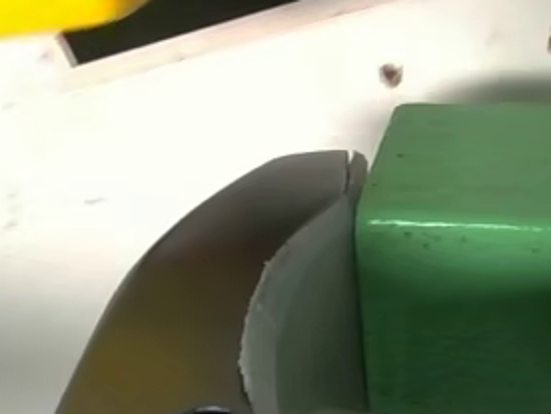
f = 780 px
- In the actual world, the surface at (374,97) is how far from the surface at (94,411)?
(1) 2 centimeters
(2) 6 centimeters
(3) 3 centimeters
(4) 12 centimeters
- (4)
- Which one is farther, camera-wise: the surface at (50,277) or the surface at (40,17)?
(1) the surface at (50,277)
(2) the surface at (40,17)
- (1)
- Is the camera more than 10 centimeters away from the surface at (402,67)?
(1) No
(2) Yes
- (2)
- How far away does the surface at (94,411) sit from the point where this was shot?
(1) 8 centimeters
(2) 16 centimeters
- (1)
